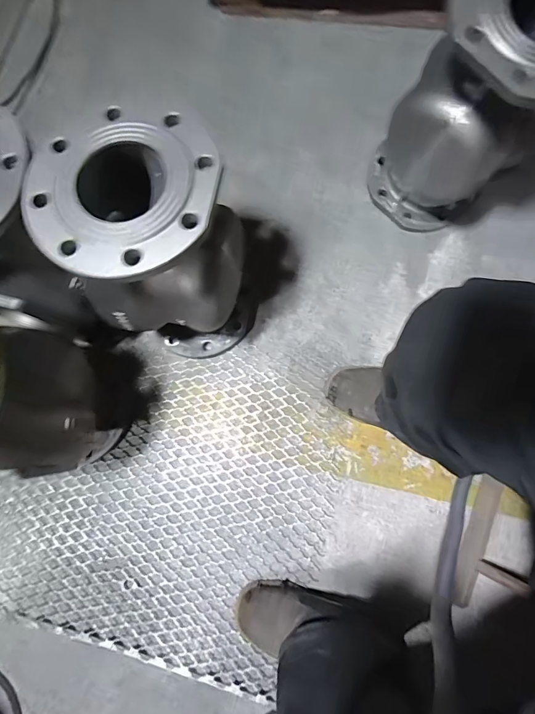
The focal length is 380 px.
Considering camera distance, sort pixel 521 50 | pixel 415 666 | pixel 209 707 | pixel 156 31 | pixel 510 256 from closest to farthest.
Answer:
pixel 521 50 < pixel 415 666 < pixel 209 707 < pixel 510 256 < pixel 156 31

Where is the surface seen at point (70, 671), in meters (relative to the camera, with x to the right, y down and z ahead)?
(-0.336, 0.536, 0.645)

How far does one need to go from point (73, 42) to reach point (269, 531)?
1141 mm

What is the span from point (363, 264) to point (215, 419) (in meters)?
0.427

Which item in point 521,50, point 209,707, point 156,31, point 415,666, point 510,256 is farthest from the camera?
point 156,31

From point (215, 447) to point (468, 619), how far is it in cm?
49.6

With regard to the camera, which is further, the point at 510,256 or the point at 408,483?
the point at 510,256

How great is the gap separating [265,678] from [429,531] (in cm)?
36.4

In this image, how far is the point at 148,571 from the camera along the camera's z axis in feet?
2.152

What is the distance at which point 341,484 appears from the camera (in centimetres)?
67.4

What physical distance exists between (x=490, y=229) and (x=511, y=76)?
39.4 centimetres

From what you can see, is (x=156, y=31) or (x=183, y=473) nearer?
(x=183, y=473)

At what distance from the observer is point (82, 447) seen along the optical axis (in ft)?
1.674

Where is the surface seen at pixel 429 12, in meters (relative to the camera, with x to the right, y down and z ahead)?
(0.367, -0.780, 0.854)

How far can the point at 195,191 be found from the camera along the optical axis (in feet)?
1.283

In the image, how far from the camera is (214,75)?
32.96 inches

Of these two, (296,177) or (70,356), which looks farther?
(296,177)

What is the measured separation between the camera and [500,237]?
2.473 feet

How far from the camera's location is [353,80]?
0.883 m

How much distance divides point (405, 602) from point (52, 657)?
2.000ft

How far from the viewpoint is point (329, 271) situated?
76.7 cm

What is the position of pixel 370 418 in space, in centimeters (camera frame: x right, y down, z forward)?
(17.7, 10.6, 64.8)

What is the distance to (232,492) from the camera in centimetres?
68.0
